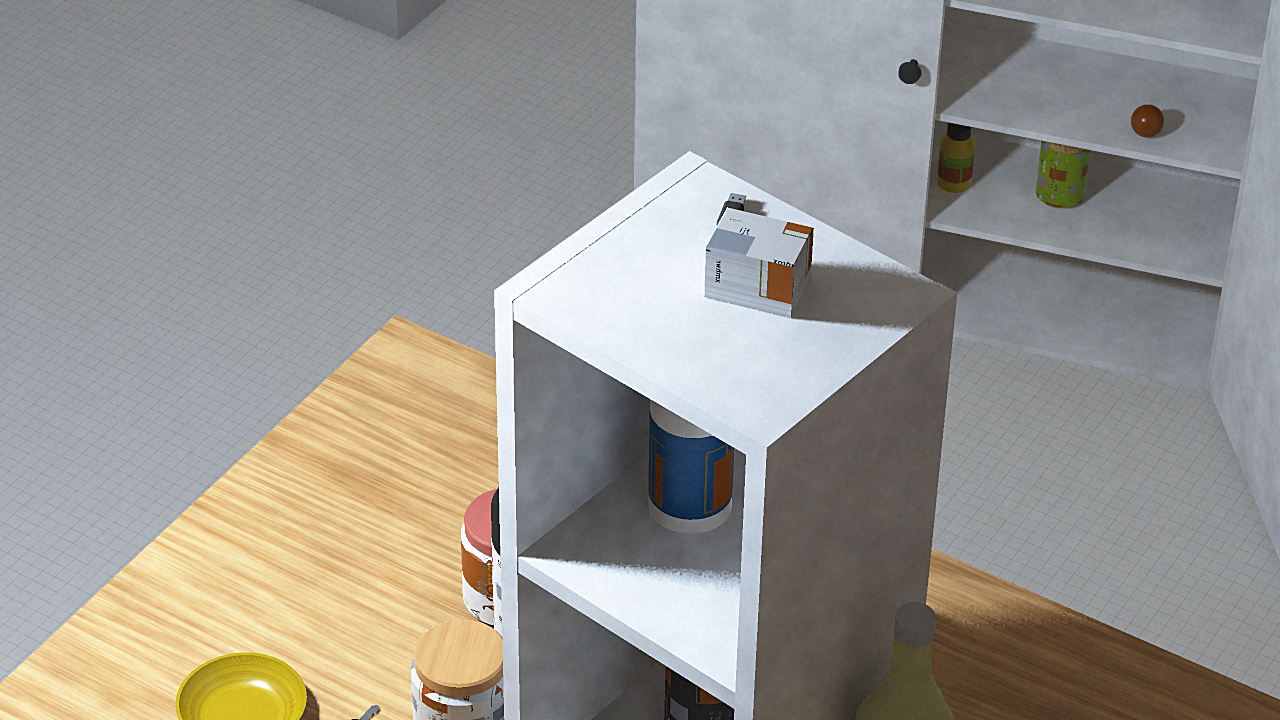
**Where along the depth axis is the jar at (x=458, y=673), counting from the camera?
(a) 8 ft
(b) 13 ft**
(a) 8 ft

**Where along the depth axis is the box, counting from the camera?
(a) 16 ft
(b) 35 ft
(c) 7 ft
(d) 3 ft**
(c) 7 ft

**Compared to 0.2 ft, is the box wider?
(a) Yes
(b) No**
(a) Yes

